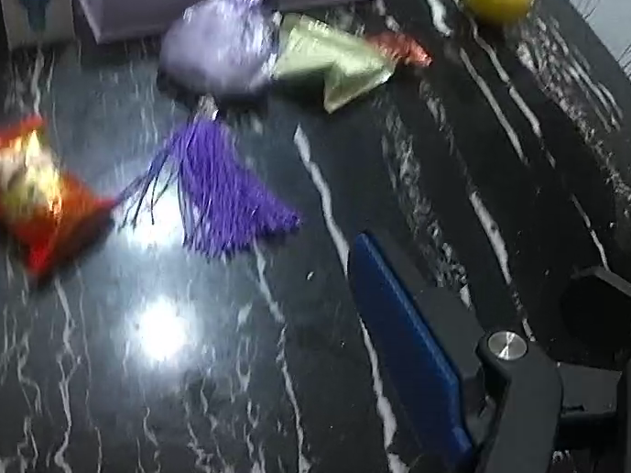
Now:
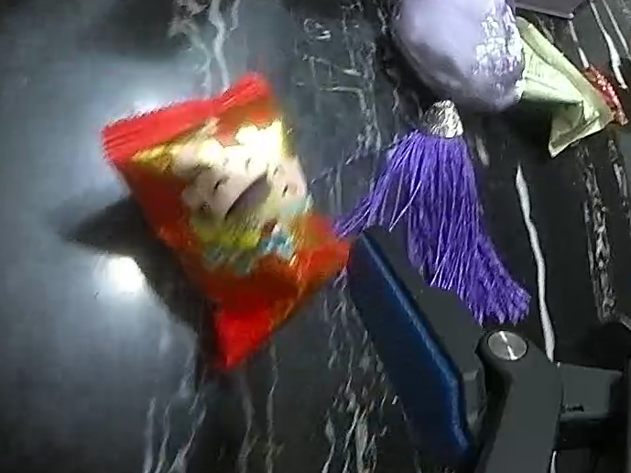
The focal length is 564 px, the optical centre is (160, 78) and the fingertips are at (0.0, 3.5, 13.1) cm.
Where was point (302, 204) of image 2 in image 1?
[52, 174]
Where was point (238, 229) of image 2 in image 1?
[16, 195]
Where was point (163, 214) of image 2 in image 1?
out of view
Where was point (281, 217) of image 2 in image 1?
[38, 183]
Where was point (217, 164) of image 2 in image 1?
out of view
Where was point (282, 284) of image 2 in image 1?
[48, 220]
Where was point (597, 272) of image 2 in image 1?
[403, 188]
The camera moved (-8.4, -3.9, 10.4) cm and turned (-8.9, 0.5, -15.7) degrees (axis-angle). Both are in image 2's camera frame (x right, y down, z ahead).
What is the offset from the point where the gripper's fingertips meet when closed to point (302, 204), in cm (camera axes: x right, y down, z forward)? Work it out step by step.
Match in image 1: (52, 174)
Lens distortion: small
With the camera's turn undone = (52, 174) rotated by (8.9, -0.5, 15.7) degrees = (38, 54)
Parallax in x = 38 - 302 = -264 px
Pixels from centre = 38 - 160 = -122 px
Depth = (focal length * move right - pixels from centre * move ahead) / parallax = (564 * (-8.4) - (-122) * 10.4) / (-264) = (-4737.6 - (-1268.8)) / (-264) = -3468.8 / (-264) = 13.1 cm
Right of the camera ~ 3.4 cm
Down from the camera ~ 3.1 cm
From the fingertips = (right, down, depth) - fingertips = (3.4, 3.1, 13.1) - (0.0, 3.5, 13.1) = (3.4, -0.4, 0.0) cm
Between the fingers? maybe
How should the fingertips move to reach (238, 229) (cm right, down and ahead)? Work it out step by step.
Match in image 1: (16, 195)
Lens distortion: small
With the camera's turn undone = (16, 195) rotated by (8.9, -0.5, 15.7) degrees = (-1, 64)
Parallax in x = -1 - 238 = -239 px
Pixels from centre = -1 - 160 = -161 px
Depth = (focal length * move right - pixels from centre * move ahead) / parallax = (564 * (-8.4) - (-161) * 10.4) / (-239) = (-4737.6 - (-1674.4)) / (-239) = -3063.2 / (-239) = 12.8 cm
Right of the camera = (x - centre x) * depth / focal length = (238 - 160) * 12.8 / 564 = 1.8 cm
Down from the camera = (y - centre y) * depth / focal length = (229 - 78) * 12.8 / 564 = 3.4 cm
From the fingertips = (right, down, depth) - fingertips = (1.8, 3.4, 12.8) - (0.0, 3.5, 13.1) = (1.8, -0.1, -0.3) cm
Between the fingers? yes
